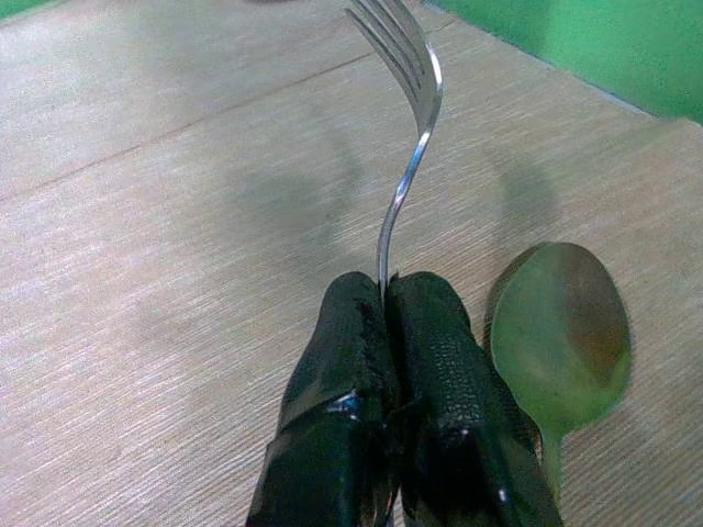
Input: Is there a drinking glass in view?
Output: No, there isn't.
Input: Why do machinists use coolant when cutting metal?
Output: It carries away heat and reduces friction, which helps the cutting tool last longer.
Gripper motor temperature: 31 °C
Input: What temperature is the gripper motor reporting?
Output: The gripper motor is reporting 31 °C.
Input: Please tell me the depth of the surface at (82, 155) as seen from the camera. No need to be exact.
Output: 9 inches
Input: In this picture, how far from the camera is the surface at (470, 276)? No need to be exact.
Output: 6 inches
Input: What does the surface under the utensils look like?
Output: Light wood-grain tabletop
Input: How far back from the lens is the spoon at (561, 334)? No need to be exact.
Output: 5 inches
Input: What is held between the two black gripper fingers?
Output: A metal fork
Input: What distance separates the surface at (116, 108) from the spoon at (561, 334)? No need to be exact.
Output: 10 inches
